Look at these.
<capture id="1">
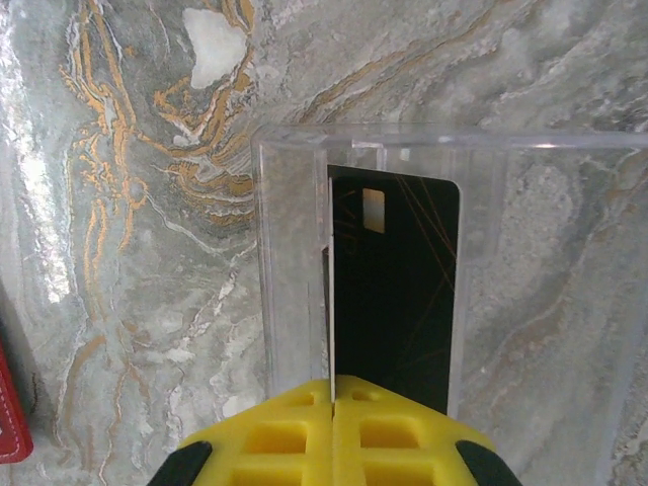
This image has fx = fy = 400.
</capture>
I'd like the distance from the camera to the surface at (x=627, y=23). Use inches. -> 4.8
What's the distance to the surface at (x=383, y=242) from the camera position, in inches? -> 4.1
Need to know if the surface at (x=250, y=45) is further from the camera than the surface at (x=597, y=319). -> no
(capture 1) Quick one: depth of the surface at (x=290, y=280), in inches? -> 5.5
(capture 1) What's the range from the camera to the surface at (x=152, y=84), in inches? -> 4.6
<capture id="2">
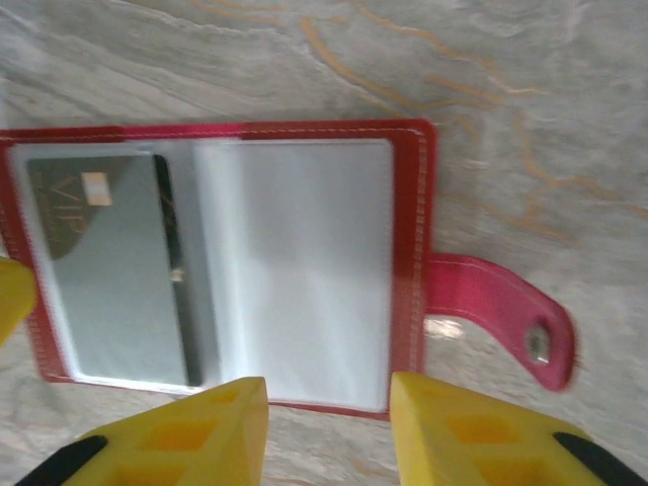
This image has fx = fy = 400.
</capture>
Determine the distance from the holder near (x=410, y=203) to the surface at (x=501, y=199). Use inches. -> 1.1
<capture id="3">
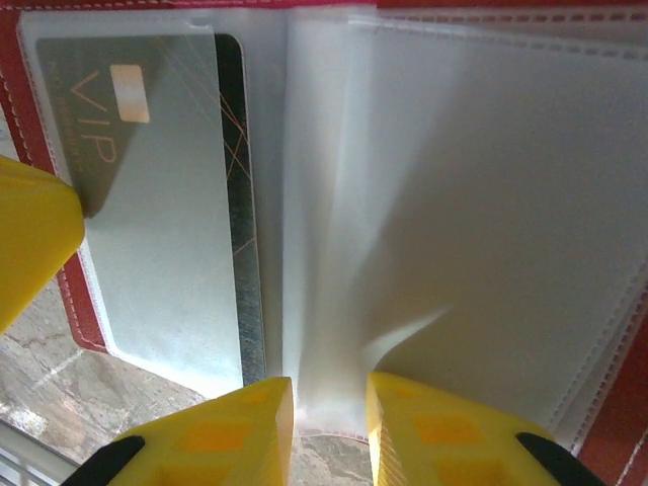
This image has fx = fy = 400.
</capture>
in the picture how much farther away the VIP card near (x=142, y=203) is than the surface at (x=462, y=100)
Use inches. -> 1.3
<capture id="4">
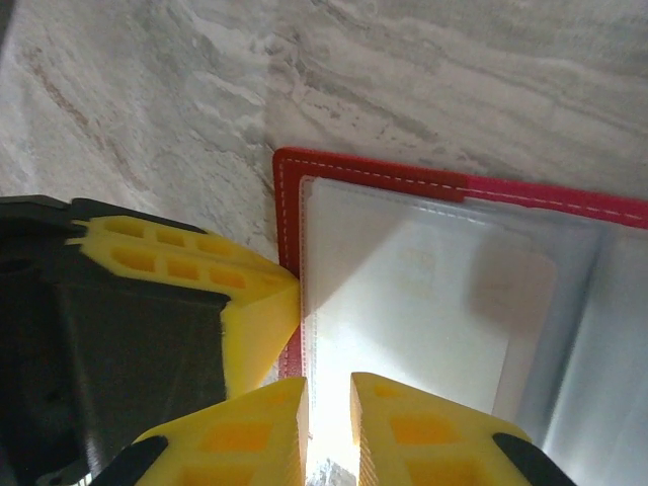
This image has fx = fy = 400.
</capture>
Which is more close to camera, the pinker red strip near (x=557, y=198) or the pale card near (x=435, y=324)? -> pinker red strip
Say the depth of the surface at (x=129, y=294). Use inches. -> 3.2
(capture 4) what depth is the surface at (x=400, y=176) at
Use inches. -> 3.7
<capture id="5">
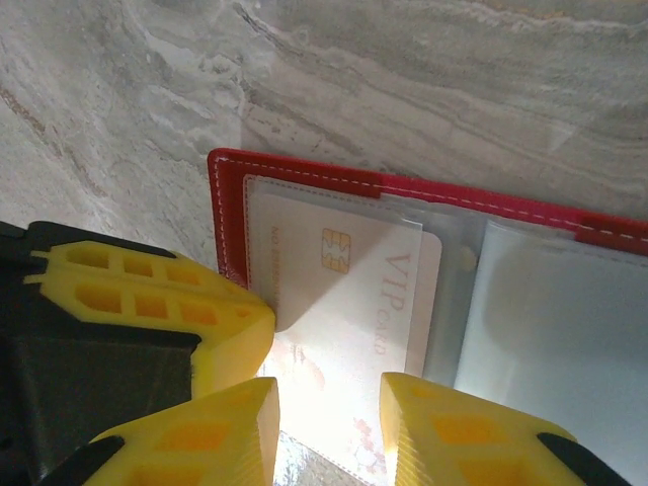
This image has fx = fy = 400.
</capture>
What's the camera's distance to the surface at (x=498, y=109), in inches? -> 3.2
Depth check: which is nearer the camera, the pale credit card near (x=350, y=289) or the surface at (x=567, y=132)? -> surface at (x=567, y=132)
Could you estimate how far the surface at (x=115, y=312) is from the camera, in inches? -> 3.6
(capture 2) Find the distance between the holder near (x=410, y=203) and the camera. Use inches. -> 4.8
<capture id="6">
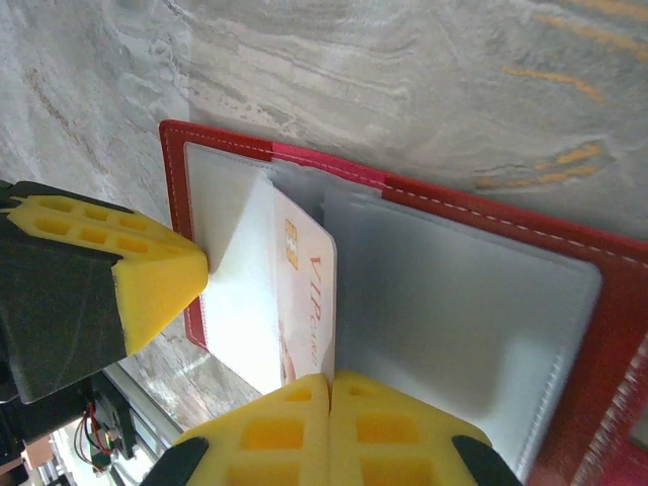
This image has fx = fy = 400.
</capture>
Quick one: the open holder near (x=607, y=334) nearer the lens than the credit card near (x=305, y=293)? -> yes
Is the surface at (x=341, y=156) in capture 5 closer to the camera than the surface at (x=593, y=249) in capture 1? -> yes
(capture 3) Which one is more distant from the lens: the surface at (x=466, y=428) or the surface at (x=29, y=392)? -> surface at (x=29, y=392)
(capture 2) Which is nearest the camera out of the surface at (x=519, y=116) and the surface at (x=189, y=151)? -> surface at (x=519, y=116)
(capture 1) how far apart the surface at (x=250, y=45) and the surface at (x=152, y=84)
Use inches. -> 1.2
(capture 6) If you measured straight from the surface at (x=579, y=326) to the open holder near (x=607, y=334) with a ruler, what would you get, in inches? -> 0.2
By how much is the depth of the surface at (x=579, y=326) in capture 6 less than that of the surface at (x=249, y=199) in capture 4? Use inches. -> 2.4
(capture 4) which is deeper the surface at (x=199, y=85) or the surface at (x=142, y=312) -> surface at (x=199, y=85)
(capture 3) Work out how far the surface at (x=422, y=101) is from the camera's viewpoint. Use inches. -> 2.5
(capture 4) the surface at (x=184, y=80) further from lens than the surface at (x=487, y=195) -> yes
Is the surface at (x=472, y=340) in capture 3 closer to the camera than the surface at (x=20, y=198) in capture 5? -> yes
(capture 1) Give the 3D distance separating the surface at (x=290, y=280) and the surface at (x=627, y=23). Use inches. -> 5.3
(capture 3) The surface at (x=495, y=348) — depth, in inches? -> 3.0
